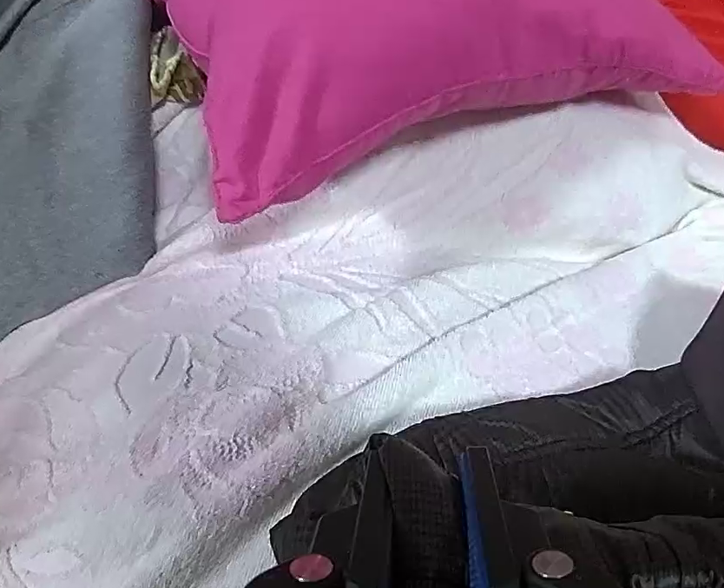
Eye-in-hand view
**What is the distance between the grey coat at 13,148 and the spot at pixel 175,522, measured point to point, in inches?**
About 10.7 inches

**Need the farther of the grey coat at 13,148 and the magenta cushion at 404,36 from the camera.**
The grey coat

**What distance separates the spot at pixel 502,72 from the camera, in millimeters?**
About 261 millimeters

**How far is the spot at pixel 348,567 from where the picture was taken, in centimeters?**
About 7.6 centimeters

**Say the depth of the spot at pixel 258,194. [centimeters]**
About 24.8 centimeters

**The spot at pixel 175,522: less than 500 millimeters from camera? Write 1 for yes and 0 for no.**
1

